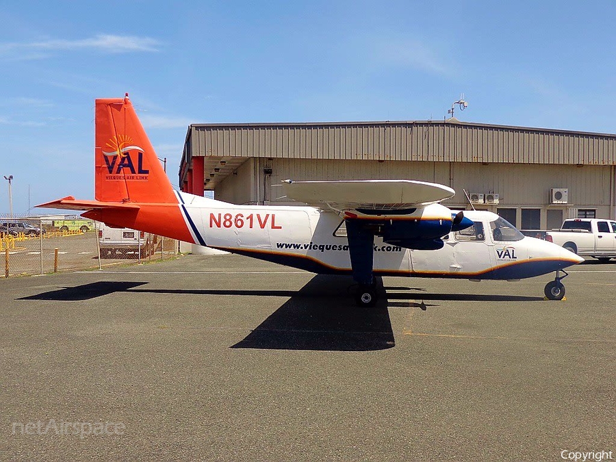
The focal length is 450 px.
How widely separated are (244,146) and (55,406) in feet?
66.0

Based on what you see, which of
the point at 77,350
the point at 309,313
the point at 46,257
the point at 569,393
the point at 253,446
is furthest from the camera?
the point at 46,257

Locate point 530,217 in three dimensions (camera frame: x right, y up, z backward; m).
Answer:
(13.03, 0.80, -26.17)

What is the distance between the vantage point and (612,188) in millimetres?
26281

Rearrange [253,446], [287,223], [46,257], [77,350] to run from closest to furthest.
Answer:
[253,446] → [77,350] → [287,223] → [46,257]

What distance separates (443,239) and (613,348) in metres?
4.38

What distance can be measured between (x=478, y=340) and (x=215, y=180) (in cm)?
3369

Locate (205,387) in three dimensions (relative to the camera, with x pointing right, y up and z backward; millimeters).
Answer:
(-1216, -1854, -5301)

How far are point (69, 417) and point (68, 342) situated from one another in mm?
3028

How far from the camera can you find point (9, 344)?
23.0 feet

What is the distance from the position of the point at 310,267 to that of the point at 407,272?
7.84 feet

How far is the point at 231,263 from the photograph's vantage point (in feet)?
64.5

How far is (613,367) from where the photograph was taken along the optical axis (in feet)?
19.9

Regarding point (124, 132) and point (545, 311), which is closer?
point (545, 311)

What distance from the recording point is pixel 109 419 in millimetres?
4430

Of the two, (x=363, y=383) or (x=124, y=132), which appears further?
(x=124, y=132)

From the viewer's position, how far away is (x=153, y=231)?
37.5 ft

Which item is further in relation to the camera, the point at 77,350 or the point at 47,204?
the point at 47,204

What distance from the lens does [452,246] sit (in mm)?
10727

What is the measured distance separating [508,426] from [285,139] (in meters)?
21.0

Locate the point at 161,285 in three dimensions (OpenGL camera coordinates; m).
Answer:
(-4.38, -1.61, -13.32)

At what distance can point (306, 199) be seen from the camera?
26.3 ft

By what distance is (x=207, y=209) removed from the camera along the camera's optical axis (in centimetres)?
1140
